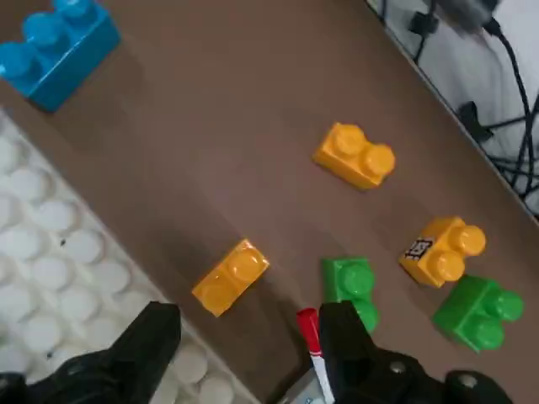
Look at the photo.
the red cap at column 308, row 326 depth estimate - 10.1 inches
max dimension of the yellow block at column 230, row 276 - 2.4 inches
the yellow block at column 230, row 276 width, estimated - 1.3 inches
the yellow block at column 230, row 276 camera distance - 10.3 inches
